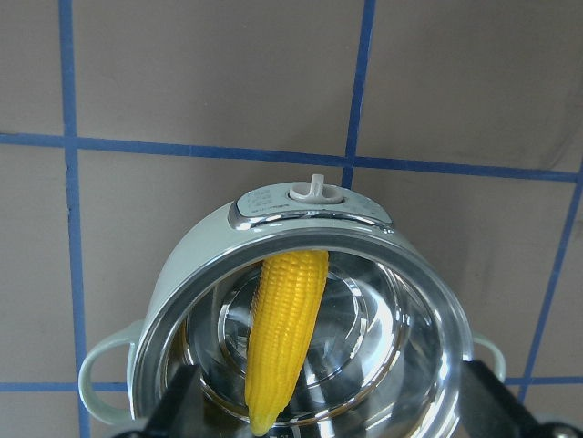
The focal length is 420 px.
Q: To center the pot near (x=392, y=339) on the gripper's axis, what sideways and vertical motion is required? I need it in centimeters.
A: Right 7.6 cm and down 7.3 cm
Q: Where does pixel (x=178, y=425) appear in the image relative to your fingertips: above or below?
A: Below
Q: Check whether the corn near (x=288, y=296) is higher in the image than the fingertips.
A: Yes
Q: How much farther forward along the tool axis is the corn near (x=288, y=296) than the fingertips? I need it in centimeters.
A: ~15.1 cm
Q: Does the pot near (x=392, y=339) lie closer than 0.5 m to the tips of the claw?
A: Yes
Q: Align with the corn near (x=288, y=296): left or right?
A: Left
